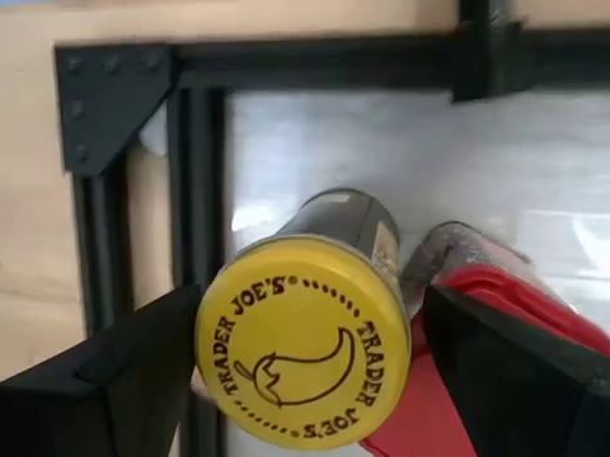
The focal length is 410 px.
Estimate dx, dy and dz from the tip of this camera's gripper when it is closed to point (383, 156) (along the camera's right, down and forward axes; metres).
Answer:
(0.031, -0.052, 0.075)

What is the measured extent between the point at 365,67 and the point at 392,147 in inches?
1.41

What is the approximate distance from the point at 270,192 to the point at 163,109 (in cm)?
6.2

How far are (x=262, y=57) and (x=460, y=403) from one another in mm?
148

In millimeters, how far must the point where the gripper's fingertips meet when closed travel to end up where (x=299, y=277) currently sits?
30

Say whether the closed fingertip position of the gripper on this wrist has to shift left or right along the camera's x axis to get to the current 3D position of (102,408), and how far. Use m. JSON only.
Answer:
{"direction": "left", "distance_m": 0.031}

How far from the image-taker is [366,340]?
0.08 m

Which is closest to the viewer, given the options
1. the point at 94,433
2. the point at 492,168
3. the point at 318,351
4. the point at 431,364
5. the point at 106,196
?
the point at 94,433

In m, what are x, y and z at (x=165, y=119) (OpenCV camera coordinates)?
(-0.064, -0.050, 0.185)

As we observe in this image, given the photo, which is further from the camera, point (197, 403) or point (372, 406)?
point (197, 403)

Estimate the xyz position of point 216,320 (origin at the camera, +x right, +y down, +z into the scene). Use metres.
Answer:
(-0.019, 0.020, 0.087)

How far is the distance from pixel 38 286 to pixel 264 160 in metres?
0.16

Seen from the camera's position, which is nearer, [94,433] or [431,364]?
[94,433]

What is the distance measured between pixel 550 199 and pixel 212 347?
0.15 meters

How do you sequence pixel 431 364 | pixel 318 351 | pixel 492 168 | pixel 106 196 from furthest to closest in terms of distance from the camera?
pixel 106 196 > pixel 492 168 > pixel 431 364 > pixel 318 351

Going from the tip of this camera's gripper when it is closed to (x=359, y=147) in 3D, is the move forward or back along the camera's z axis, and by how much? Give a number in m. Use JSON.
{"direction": "forward", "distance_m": 0.077}

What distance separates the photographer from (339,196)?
0.17m

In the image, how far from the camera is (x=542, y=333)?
7.7 cm

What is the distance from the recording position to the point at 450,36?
0.15 meters

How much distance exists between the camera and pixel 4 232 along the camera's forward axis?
0.777ft

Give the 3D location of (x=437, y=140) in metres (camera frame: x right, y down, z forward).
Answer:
(0.056, -0.038, 0.179)

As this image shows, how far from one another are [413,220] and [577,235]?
2.56 inches

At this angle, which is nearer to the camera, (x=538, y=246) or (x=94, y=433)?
(x=94, y=433)

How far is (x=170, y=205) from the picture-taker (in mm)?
195

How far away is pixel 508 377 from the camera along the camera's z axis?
7.5 centimetres

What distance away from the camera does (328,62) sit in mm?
171

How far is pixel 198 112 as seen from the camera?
0.18 m
